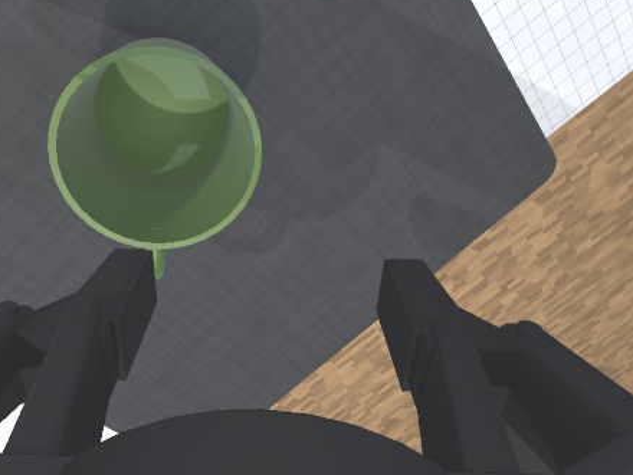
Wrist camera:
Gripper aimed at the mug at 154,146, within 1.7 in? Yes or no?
No.
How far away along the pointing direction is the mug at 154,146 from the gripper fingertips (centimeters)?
About 17.1 cm.
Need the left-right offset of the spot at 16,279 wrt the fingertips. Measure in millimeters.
174 mm to the left.
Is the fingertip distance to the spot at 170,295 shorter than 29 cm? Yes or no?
Yes.
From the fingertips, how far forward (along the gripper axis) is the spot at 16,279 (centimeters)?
About 15.0 cm.
